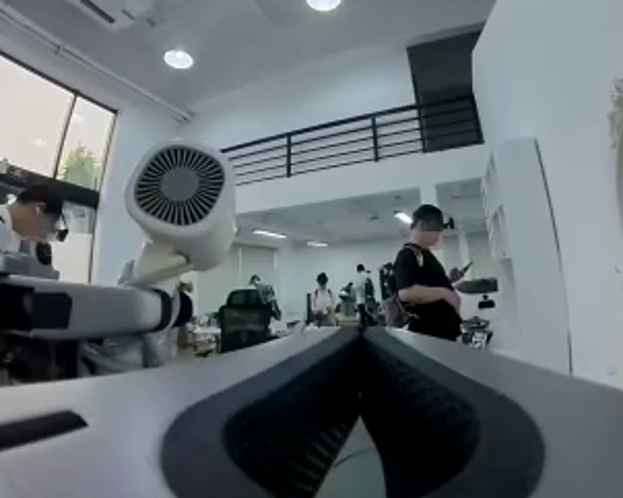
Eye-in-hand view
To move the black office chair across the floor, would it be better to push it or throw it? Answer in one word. Push
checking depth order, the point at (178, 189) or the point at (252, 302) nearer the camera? the point at (178, 189)
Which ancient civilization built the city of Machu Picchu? Machu Picchu was built by the Inca civilization.
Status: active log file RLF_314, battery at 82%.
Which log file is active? RLF_314
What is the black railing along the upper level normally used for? Keeping people from falling
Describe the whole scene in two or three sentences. This is a bright, high-ceilinged indoor space with white walls and an upper level edged by a black railing. Several people are in the room, including one in a dark top and cap standing on the right. In the foreground are dark gripper fingers, with a white arm-like device with a round vented end on the left.
